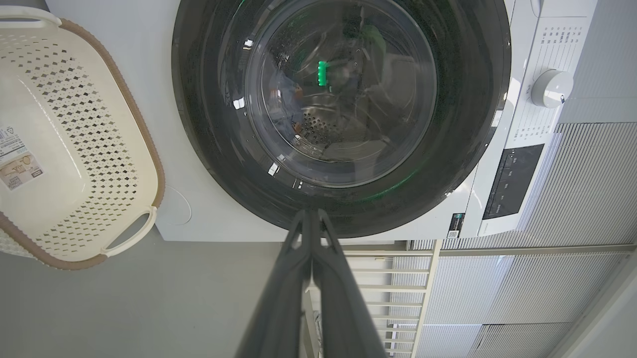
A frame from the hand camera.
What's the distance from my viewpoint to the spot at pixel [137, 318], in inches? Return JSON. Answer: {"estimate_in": 18.7}
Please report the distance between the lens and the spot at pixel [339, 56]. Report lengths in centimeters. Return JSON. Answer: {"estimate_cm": 35.3}
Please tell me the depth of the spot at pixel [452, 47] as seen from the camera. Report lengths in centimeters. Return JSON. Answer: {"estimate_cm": 29.1}
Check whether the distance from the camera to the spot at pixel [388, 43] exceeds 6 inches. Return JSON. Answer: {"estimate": true}
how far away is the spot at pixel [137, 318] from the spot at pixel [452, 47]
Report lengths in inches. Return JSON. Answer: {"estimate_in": 28.3}
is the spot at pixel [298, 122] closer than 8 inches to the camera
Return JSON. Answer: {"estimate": false}
